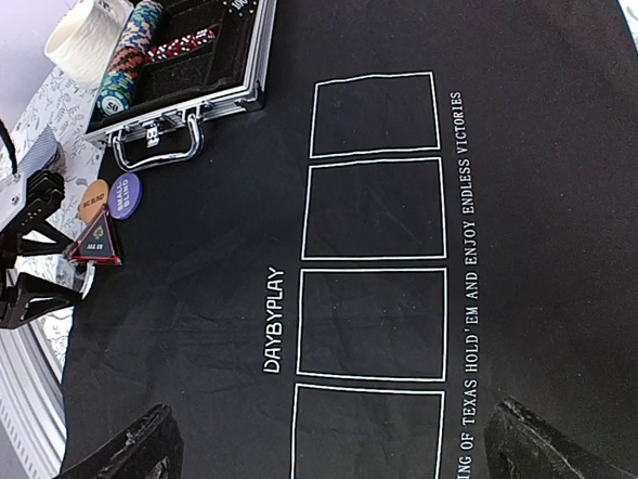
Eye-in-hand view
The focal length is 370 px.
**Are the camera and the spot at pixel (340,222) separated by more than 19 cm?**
Yes

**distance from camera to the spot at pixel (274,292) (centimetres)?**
25.1

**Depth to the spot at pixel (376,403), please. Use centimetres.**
21.2

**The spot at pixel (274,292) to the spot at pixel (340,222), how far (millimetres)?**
65

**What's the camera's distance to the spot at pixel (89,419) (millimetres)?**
272

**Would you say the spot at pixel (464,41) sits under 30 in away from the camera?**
Yes

